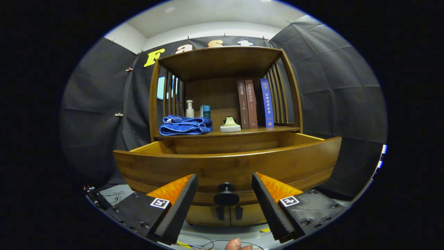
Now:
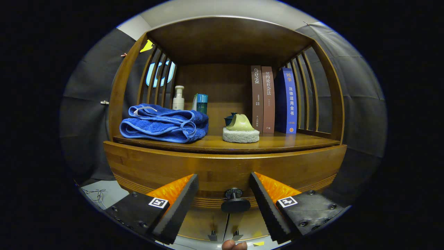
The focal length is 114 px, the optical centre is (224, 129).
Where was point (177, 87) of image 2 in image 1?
[187, 101]
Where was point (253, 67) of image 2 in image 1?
[238, 82]
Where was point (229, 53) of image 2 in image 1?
[221, 71]
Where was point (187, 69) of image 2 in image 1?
[191, 85]
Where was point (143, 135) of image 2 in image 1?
[175, 133]
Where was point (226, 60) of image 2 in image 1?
[220, 76]
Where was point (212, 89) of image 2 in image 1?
[212, 99]
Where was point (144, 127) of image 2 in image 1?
[176, 128]
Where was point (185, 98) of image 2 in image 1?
[194, 108]
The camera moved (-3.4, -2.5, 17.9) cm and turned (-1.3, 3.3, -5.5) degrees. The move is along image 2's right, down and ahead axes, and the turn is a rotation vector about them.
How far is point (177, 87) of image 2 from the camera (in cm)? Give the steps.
In image 1: (187, 101)
Lens distortion: too large to triangulate
Depth by eye ≈ 35.7 cm
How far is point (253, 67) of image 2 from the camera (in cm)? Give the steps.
In image 1: (238, 82)
Lens distortion: too large to triangulate
Depth by eye ≈ 32.2 cm
